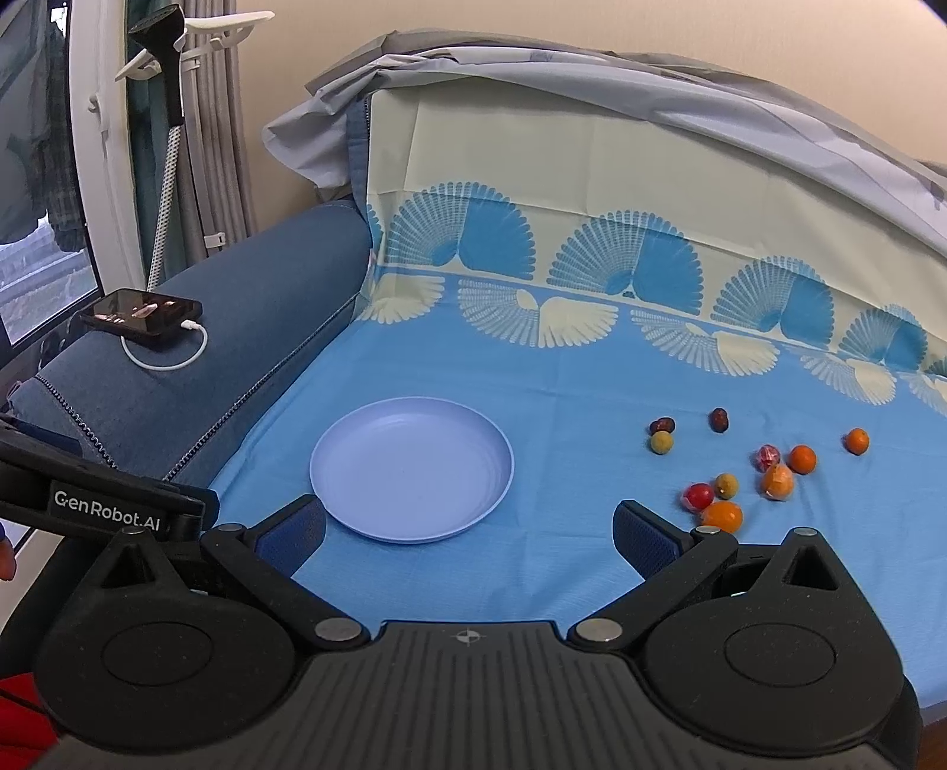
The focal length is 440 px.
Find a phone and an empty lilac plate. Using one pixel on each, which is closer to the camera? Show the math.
Phone: at (141, 313), depth ≈ 36.5 cm
Empty lilac plate: at (332, 474), depth ≈ 42.2 cm
Depths: 36.5 < 42.2
Answer: phone
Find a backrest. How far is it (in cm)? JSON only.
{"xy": [592, 196], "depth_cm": 66.5}
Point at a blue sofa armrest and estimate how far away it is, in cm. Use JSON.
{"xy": [148, 390], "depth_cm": 33.3}
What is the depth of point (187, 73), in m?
0.550
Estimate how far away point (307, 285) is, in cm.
58.1
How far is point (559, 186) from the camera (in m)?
0.671
